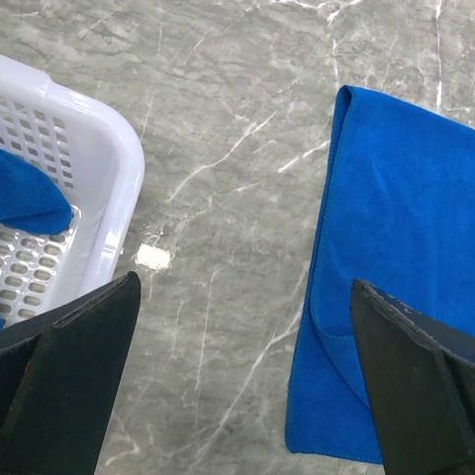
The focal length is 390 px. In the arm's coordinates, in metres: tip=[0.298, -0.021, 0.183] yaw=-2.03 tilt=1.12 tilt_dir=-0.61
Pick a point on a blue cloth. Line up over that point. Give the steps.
Blue cloth: at (441, 213)
Going straight down, the gripper lands at: (186, 304)
Error right in the picture ≈ 0.248 m
Error up in the picture ≈ 0.098 m
Picture right, in the arm's axes = (cos(yaw), sin(yaw)) = (cos(-2.03), sin(-2.03)) = (-0.443, -0.896)
Picture up, in the arm's axes = (-sin(yaw), cos(yaw)) = (0.896, -0.443)
Move = error right · picture right + error up · picture up = 0.248 · (-0.443, -0.896) + 0.098 · (0.896, -0.443) = (-0.022, -0.266) m
Goal = tip + move = (0.298, -0.021) + (-0.022, -0.266) = (0.276, -0.287) m
Distance to move = √((-0.022)² + (-0.266)²) = 0.267 m
Already lined up (within 0.02 m)? 0.267 ≥ 0.02, so no
